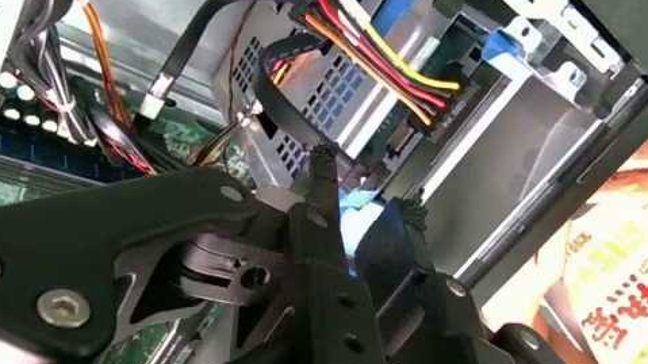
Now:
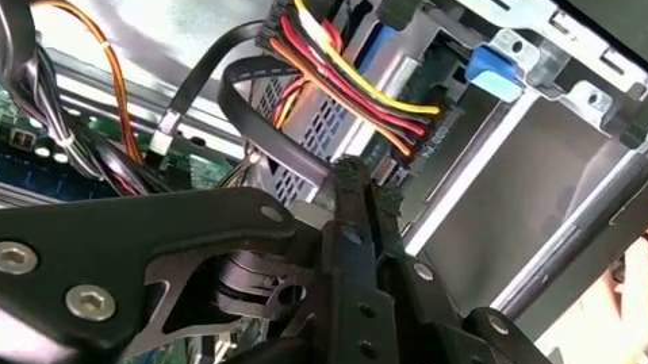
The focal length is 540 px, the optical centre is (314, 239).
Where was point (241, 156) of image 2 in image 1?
[211, 118]
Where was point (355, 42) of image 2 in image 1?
hidden
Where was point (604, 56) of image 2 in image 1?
[593, 42]
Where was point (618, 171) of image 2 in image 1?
[587, 137]
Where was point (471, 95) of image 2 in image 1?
[481, 72]
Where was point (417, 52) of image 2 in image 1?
[438, 31]
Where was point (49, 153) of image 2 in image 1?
[19, 115]
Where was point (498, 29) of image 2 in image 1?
[515, 16]
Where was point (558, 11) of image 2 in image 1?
[568, 5]
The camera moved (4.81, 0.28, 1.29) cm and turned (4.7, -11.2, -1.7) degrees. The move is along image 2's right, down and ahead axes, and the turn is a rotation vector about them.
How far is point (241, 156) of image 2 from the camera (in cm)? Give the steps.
Same point in image 1: (211, 118)
Lens distortion: small
Without the rotation = (211, 118) rotated by (-4.7, 11.2, 1.7) degrees = (321, 164)
Shift in x = 321 − 241 = 80 px
Pixels from centre = 321 − 314 = 7 px
Depth = (focal length × move right − pixels from centre × move ahead) / shift = (540 × 4.81 − 7 × 1.29) / 80 = (2597.4 − 9.03) / 80 = 2588.37 / 80 = 32.4 cm
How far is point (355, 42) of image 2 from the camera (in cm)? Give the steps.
Same point in image 1: hidden, so can't triangulate
Estimated depth ≈ 20.2 cm
